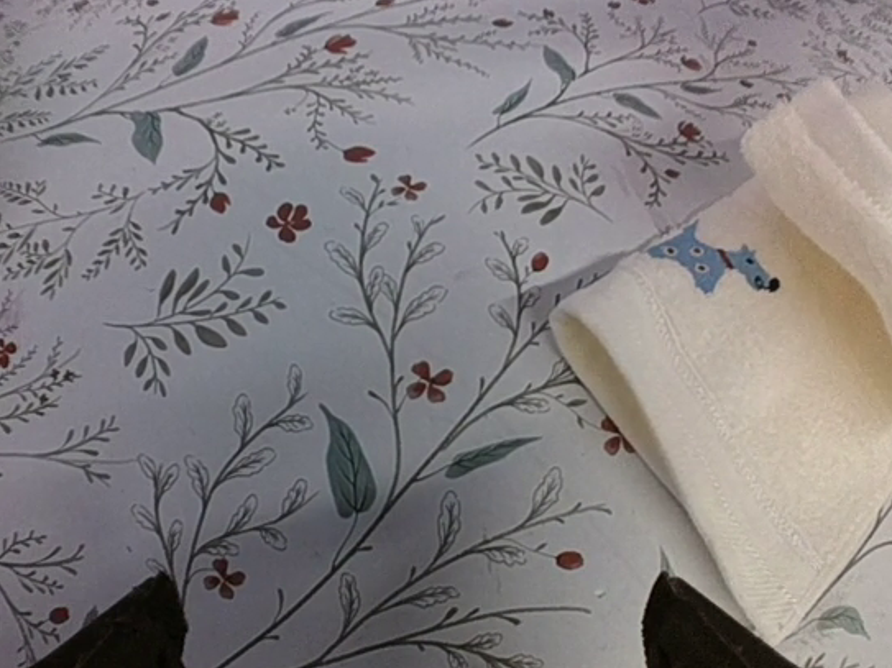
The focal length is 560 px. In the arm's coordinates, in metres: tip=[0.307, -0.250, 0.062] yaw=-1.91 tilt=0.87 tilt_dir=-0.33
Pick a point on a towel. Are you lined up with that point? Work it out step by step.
Towel: pixel (751, 348)
Going straight down, the gripper lands at: (415, 602)
Gap right in the image ≈ 0.110 m
Gap up in the image ≈ 0.071 m
Image right, in the arm's axes = (cos(yaw), sin(yaw)) = (cos(-1.91), sin(-1.91)) = (-0.333, -0.943)
Image up, in the arm's axes = (-sin(yaw), cos(yaw)) = (0.943, -0.333)
Move = gap right × image right + gap up × image up = 0.110 × (-0.333, -0.943) + 0.071 × (0.943, -0.333) = (0.030, -0.127) m
New position = tip + move = (0.307, -0.250) + (0.030, -0.127) = (0.337, -0.377) m
Length of the move = √(0.030² + (-0.127)²) = 0.130 m
Lined up (within 0.02 m)? 0.130 ≥ 0.02, so no
